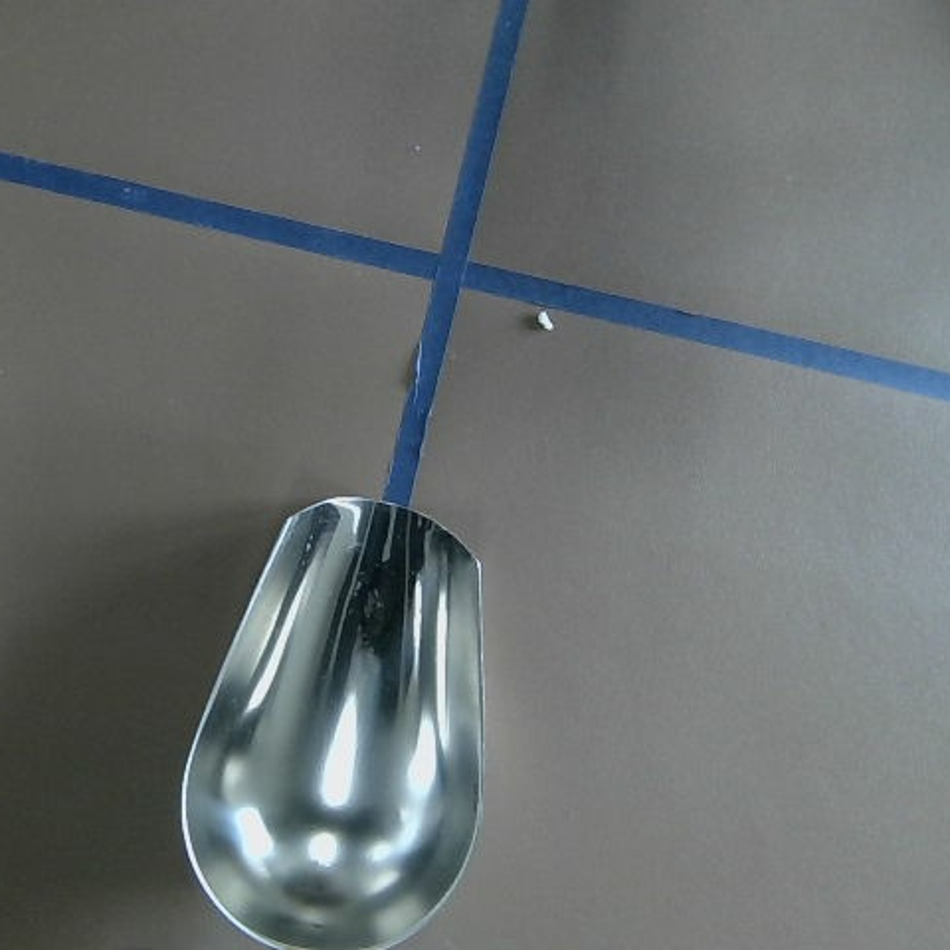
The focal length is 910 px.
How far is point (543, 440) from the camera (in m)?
0.342
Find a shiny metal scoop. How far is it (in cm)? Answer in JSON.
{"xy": [333, 766], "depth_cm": 31.6}
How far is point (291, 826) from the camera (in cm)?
31.6
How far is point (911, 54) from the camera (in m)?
0.347
